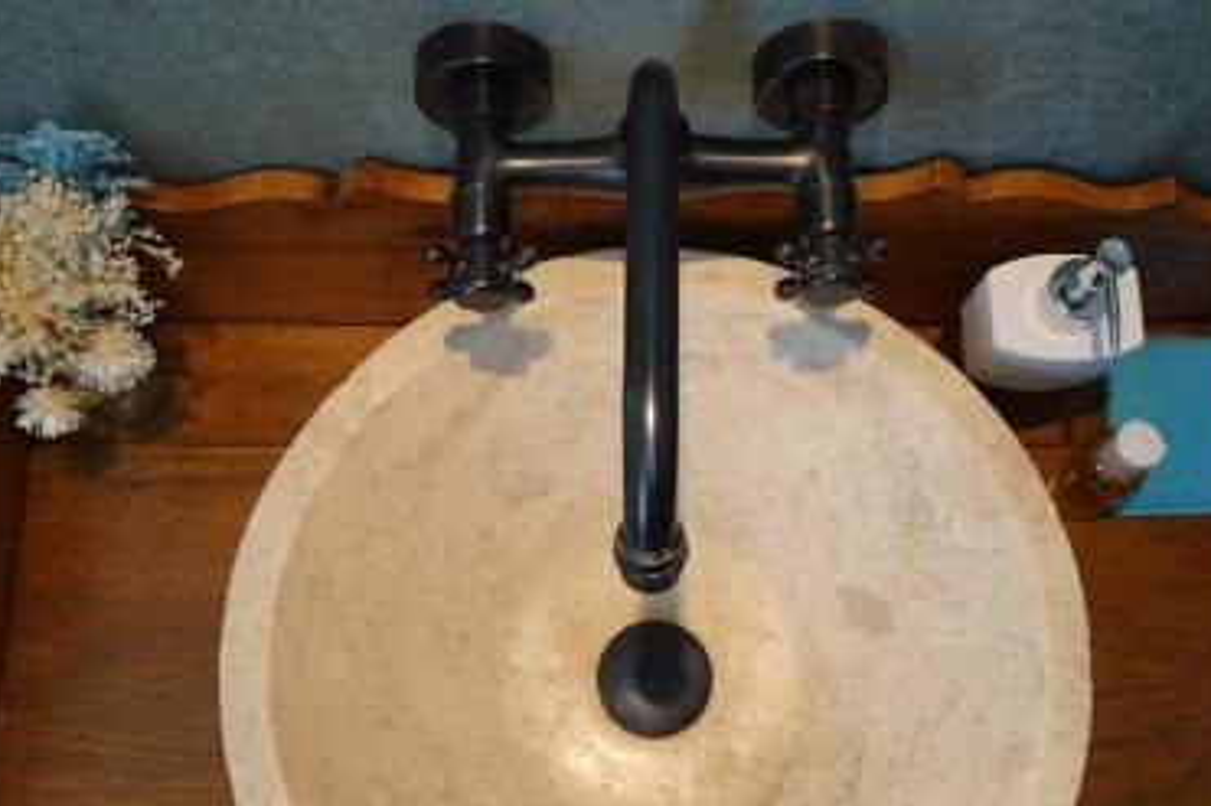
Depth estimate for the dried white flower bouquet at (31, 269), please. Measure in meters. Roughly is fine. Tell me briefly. It's roughly 0.63 metres from the lens.
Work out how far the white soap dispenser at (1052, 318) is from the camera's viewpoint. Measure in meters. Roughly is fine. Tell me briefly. It's roughly 0.68 metres from the lens.
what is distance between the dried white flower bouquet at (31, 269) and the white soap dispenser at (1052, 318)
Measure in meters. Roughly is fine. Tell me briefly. Approximately 0.48 metres.
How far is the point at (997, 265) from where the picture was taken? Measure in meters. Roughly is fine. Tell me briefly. The depth is 0.71 metres.
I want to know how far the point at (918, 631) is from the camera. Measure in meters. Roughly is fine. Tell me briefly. Approximately 0.65 metres.
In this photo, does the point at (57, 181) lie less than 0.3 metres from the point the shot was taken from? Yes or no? No.
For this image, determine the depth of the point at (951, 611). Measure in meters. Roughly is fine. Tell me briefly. The depth is 0.64 metres.
